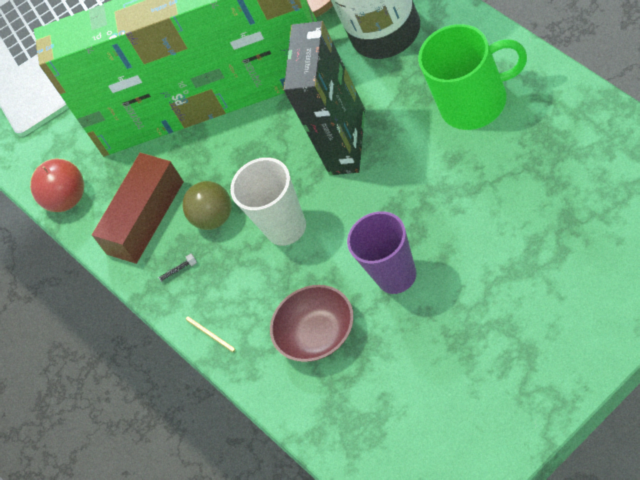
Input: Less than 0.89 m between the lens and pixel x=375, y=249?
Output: no
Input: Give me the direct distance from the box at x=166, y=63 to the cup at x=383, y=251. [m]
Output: 0.35 m
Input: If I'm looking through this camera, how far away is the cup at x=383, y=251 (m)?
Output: 2.08 m
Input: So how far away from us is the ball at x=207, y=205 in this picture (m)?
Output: 2.15 m
